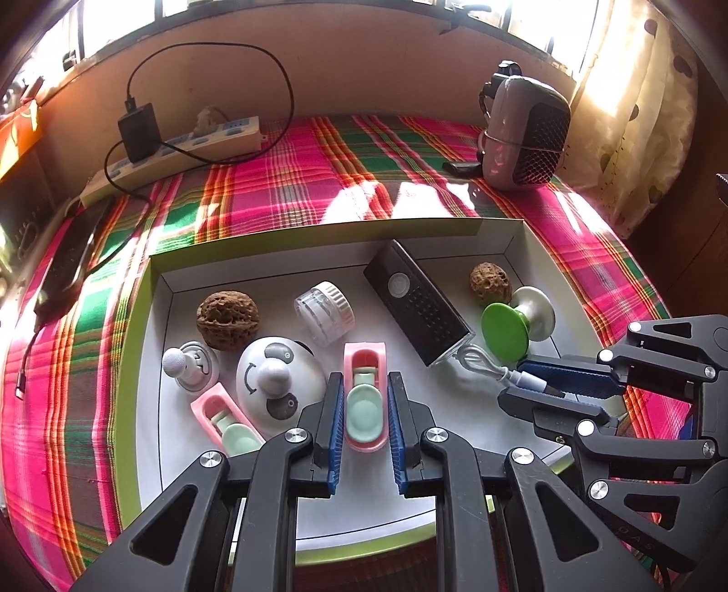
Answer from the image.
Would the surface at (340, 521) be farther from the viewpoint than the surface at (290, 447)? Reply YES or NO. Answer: YES.
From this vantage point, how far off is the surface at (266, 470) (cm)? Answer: 6.2 centimetres.
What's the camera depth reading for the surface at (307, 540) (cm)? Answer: 8.7 centimetres.
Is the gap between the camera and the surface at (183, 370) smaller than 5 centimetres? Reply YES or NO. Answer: NO.
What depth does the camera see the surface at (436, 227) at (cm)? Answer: 16.1 centimetres.
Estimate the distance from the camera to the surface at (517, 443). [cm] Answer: 11.8 centimetres.
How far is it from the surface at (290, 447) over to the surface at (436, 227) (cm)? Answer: 14.1 centimetres.
